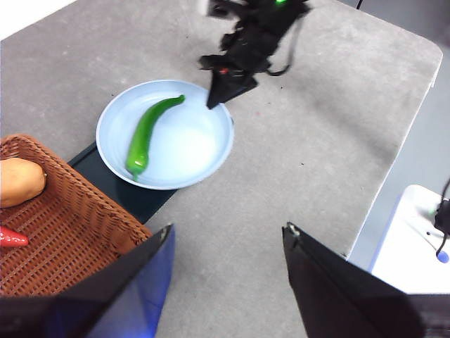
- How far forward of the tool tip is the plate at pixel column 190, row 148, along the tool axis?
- 41.7cm.
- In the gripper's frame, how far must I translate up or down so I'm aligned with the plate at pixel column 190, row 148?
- Down by 8.5cm.
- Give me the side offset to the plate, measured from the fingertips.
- Left by 6.8cm.
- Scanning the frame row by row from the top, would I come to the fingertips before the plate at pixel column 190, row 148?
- No.
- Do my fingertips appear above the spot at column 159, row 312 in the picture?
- Yes.
